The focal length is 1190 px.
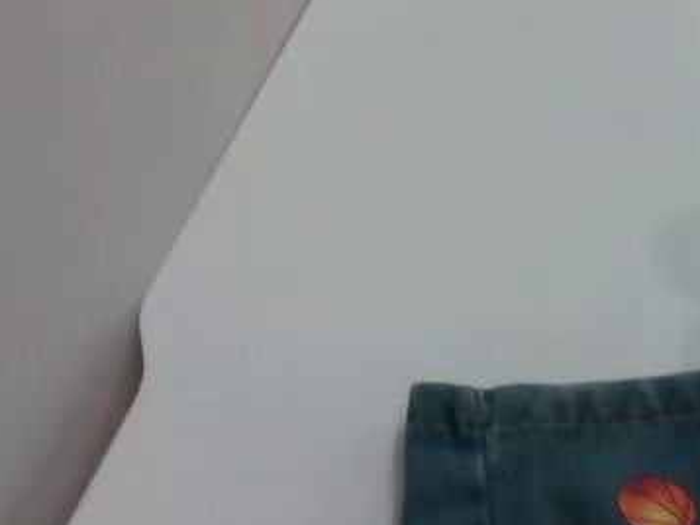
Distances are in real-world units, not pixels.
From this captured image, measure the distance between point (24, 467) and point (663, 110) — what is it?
349 millimetres

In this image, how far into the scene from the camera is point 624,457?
0.474 meters

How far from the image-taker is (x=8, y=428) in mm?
495

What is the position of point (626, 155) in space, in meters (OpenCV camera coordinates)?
(0.133, -0.052, 0.585)

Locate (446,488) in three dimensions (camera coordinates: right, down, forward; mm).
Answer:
(37, 89, 477)

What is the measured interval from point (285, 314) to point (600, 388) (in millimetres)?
149

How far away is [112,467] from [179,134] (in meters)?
0.170

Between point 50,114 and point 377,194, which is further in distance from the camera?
point 377,194

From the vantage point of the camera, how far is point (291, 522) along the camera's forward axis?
48.6 centimetres

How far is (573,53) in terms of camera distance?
64.4 centimetres

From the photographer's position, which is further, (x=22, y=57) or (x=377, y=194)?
(x=377, y=194)

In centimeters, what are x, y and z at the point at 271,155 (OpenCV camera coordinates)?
(-4.2, -5.7, 63.6)

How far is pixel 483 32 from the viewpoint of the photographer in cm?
67.0

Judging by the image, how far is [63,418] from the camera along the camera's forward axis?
1.746 feet

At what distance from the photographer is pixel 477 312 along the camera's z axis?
1.768 feet

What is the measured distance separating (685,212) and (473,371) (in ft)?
0.416

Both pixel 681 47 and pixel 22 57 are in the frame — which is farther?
pixel 681 47

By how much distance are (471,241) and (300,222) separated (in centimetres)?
8.8

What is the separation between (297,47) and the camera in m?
0.694

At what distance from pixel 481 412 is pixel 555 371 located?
0.038 meters

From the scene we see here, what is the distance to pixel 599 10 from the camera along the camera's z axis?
662 mm
